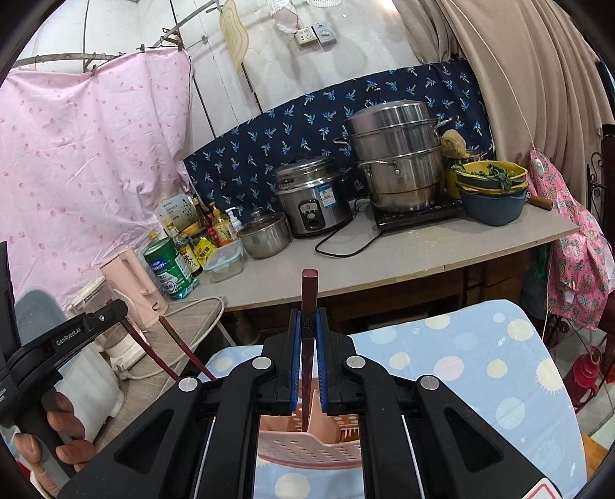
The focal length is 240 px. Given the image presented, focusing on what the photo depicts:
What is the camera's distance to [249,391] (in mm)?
61

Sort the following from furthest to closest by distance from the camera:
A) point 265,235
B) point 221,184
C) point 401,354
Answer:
1. point 221,184
2. point 265,235
3. point 401,354

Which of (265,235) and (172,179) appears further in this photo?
(172,179)

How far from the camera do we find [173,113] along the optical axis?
88.1 centimetres

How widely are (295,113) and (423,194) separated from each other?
24.86 inches

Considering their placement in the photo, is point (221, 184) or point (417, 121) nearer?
point (417, 121)

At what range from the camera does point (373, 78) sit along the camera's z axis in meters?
0.742

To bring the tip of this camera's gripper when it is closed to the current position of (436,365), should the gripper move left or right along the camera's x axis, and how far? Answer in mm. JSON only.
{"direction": "right", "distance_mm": 197}

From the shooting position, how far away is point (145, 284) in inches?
22.17

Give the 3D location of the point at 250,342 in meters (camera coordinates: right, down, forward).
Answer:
(-0.214, 0.309, 0.813)

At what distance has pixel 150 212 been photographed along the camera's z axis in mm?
899

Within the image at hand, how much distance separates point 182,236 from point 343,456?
980mm

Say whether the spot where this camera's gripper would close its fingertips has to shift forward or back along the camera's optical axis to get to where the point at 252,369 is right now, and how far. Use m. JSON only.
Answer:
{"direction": "back", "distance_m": 0.058}

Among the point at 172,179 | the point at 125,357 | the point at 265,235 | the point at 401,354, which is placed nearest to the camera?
the point at 401,354

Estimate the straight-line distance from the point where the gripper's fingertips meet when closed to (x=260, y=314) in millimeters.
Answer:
687

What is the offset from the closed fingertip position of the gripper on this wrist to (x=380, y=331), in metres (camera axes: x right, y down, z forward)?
(0.132, 0.101, 0.290)

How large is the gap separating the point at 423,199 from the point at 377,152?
190 millimetres

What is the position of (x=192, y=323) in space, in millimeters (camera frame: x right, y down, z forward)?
(-300, 169, 544)

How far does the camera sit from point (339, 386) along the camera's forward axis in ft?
0.222

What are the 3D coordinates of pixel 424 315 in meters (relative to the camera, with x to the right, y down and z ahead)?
(0.368, 0.185, 0.684)

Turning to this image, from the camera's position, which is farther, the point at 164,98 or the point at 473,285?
the point at 164,98

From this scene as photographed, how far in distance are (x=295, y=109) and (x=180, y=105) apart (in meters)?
0.621

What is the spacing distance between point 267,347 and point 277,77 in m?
1.207

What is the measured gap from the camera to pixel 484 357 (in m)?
0.271

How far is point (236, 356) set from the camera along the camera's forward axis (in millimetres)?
488

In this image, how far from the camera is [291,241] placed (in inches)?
35.09

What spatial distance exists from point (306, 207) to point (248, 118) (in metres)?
0.637
